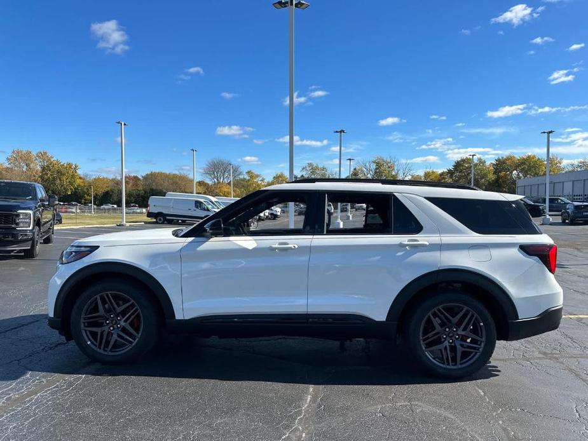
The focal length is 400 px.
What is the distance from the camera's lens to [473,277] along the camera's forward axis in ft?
11.7

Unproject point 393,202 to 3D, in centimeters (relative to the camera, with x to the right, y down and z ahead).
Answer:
(95, -17, 380)

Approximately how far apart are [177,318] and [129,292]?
0.51 metres

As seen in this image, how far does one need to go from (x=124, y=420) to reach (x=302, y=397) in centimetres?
136

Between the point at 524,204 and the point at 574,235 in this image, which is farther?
the point at 574,235

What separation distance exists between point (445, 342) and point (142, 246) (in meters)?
2.96

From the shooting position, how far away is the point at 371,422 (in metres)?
2.92

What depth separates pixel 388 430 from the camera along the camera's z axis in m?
2.83

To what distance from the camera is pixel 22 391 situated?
3.37 m

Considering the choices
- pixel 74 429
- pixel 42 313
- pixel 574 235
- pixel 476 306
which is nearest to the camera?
pixel 74 429

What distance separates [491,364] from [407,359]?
2.73 ft

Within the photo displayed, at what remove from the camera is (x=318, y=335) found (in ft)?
12.1

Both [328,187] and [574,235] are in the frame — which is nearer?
[328,187]

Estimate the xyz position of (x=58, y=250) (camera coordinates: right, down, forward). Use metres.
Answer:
(-7.38, 0.94, 12.49)

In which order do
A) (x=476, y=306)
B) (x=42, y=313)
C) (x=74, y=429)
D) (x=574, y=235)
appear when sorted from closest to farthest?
(x=74, y=429)
(x=476, y=306)
(x=42, y=313)
(x=574, y=235)

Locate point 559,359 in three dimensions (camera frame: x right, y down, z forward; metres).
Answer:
(2.77, 1.46, 4.18)

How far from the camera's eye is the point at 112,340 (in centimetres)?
386

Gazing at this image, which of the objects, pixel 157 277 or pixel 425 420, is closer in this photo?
pixel 425 420

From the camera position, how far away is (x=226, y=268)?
363 centimetres

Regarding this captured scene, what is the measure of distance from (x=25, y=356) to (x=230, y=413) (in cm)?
255

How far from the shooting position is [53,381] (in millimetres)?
3562

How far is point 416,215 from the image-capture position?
3.73m

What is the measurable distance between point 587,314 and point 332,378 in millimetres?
4518
